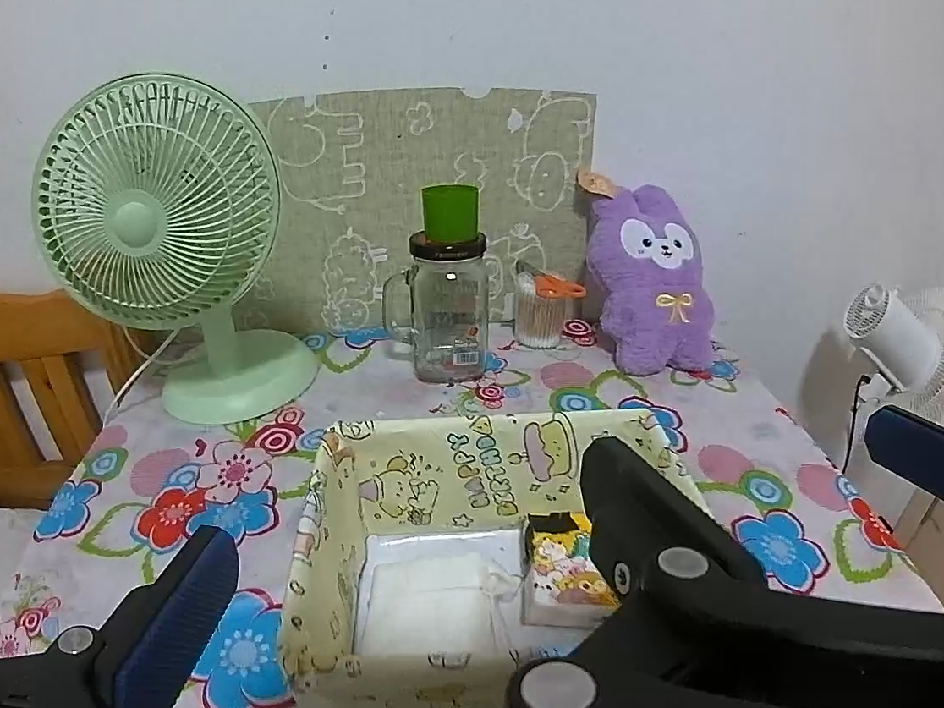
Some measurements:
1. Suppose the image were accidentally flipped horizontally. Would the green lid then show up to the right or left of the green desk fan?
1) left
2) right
1
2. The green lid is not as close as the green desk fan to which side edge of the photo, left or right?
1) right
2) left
2
